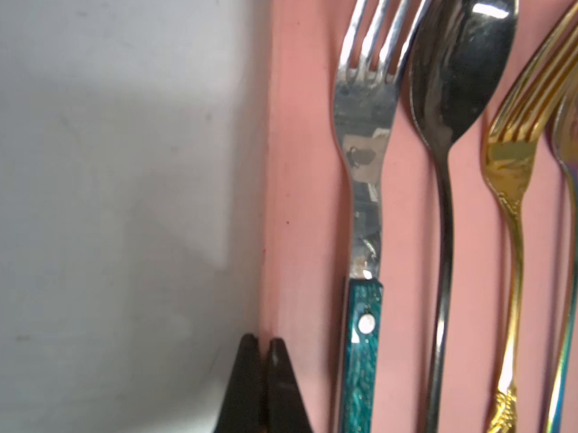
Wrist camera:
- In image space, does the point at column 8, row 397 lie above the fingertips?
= no
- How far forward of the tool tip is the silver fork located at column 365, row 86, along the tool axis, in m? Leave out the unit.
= 0.044
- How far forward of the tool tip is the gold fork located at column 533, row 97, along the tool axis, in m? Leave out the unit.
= 0.062
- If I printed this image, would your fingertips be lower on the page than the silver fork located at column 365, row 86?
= yes
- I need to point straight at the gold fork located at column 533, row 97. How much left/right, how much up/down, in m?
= right by 0.111; up by 0.061
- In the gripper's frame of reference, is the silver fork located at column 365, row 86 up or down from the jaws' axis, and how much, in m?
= up by 0.069
